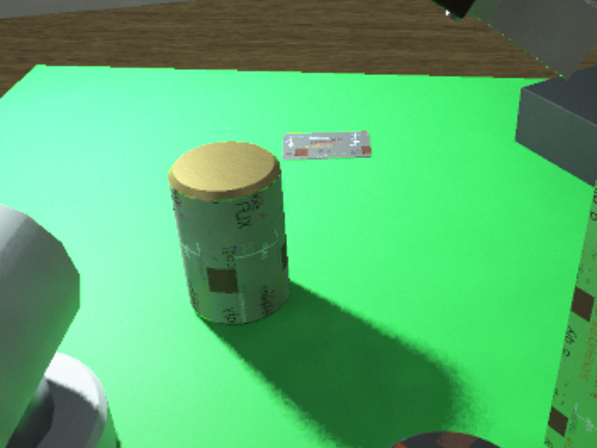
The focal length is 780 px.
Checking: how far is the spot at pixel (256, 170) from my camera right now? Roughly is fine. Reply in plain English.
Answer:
From where the picture was taken, the spot at pixel (256, 170) is about 51 cm away.
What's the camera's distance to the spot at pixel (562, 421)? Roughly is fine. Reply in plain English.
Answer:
The distance from the camera to the spot at pixel (562, 421) is 42 cm.
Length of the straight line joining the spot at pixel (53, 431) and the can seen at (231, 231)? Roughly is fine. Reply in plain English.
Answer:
The estimated distance from the can seen at (231, 231) to the spot at pixel (53, 431) is 16 cm.
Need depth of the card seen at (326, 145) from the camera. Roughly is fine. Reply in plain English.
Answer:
From the lens, the card seen at (326, 145) is about 76 cm away.
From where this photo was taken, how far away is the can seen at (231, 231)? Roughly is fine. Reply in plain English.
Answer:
The image puts the can seen at (231, 231) at a depth of 50 cm.
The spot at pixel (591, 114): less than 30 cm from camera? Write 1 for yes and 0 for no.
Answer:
0
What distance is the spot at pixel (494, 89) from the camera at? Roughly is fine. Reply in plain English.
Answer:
The spot at pixel (494, 89) is at a depth of 85 cm.
